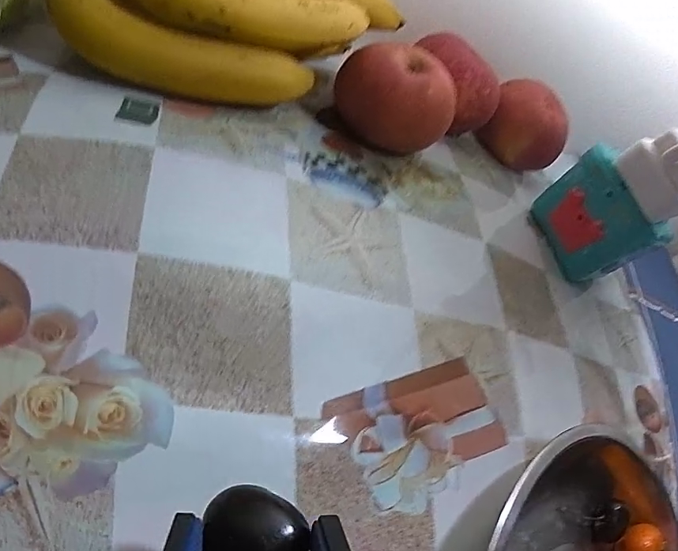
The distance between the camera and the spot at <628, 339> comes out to 36.4 centimeters.
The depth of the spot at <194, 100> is 25.3 centimeters.
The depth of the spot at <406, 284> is 25.0 centimeters.
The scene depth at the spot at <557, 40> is 39.1 centimeters.
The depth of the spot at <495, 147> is 38.2 centimeters.
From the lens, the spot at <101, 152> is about 20.4 centimeters away.
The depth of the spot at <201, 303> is 18.9 centimeters.
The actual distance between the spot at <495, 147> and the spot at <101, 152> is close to 30.0 centimeters.
